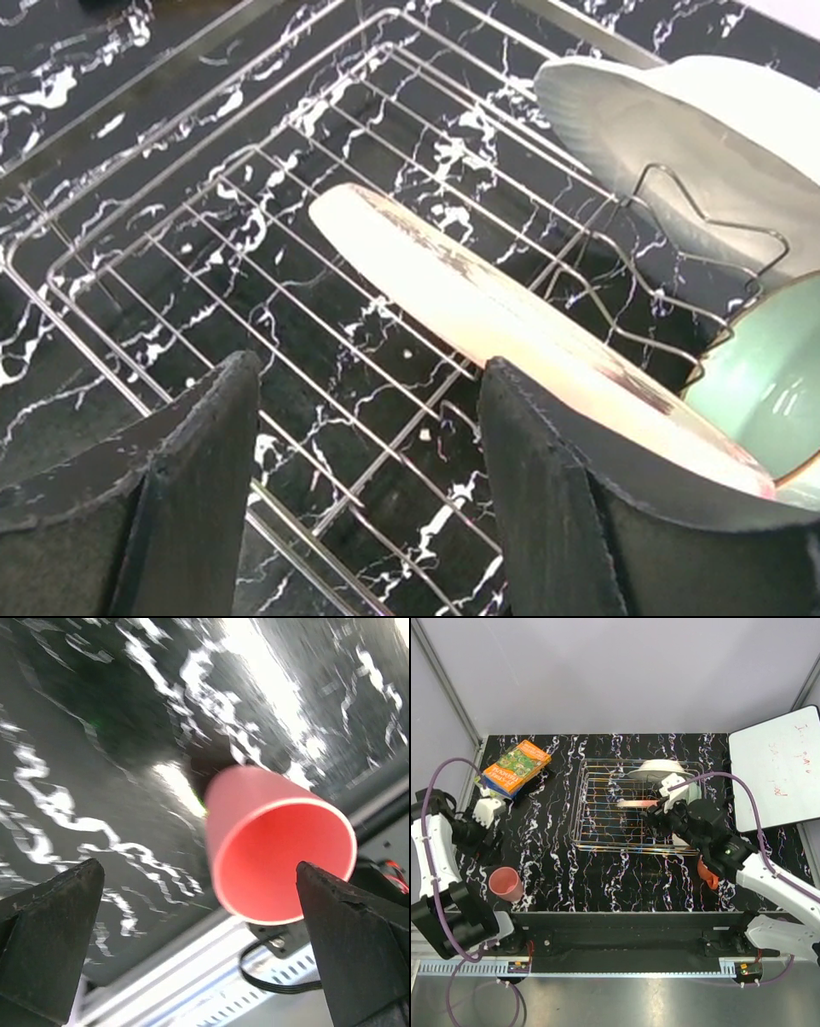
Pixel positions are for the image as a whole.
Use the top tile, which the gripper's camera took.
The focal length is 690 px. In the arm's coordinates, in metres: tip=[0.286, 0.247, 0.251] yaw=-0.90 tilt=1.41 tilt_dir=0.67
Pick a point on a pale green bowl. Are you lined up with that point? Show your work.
Pale green bowl: pixel (809, 372)
Where the gripper would land, going straight down: (369, 555)
Offset right in the picture ≈ 0.204 m
Offset up in the picture ≈ 0.065 m
Picture right, in the arm's axes = (cos(yaw), sin(yaw)) = (cos(-0.90), sin(-0.90)) = (0.622, -0.783)
Picture up, in the arm's axes = (-sin(yaw), cos(yaw)) = (0.783, 0.622)
Move = offset right × picture right + offset up × picture up = 0.204 × (0.622, -0.783) + 0.065 × (0.783, 0.622) = (0.178, -0.119) m
New position = tip + move = (0.286, 0.247) + (0.178, -0.119) = (0.464, 0.128) m
Length of the move = √(0.178² + (-0.119)²) = 0.214 m
Lined up (within 0.02 m)? 0.214 ≥ 0.02, so no
